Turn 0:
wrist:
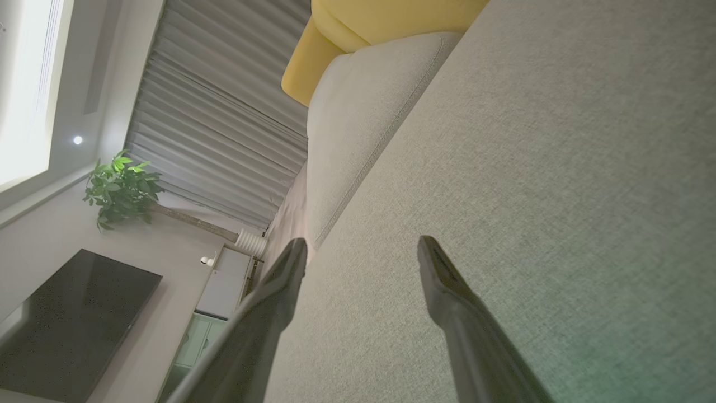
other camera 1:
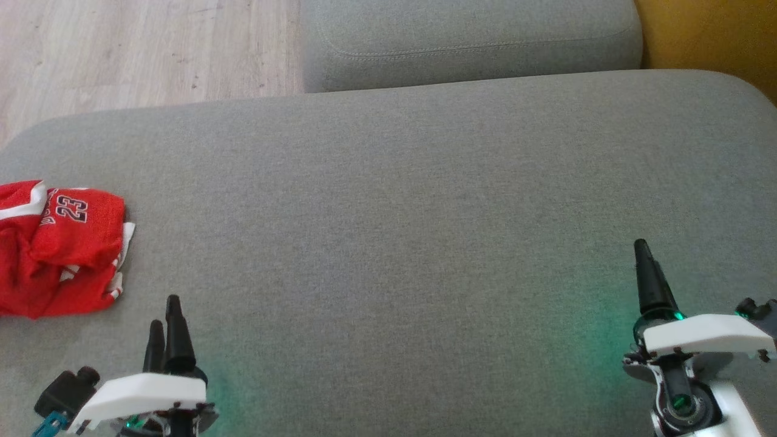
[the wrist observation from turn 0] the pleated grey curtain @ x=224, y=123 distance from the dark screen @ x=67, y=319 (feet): 8.2
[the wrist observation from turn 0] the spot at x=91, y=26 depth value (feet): 7.8
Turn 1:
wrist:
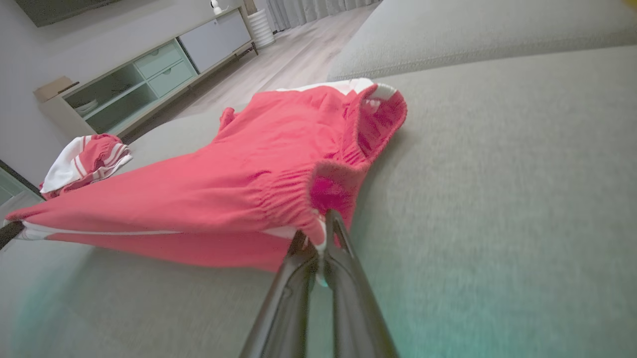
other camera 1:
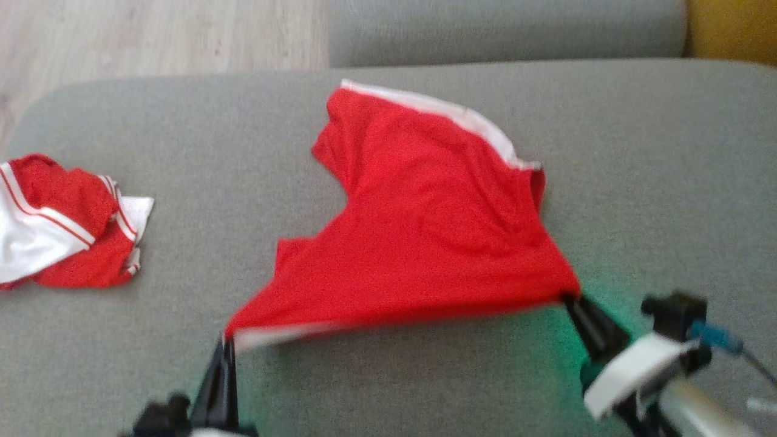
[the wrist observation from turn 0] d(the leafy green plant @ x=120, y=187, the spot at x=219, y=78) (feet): 5.5
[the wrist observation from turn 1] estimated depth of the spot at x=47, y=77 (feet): 4.9
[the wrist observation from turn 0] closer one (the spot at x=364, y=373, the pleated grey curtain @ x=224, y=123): spot at x=364, y=373
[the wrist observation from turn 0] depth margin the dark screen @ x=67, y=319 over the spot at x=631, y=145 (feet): 5.9
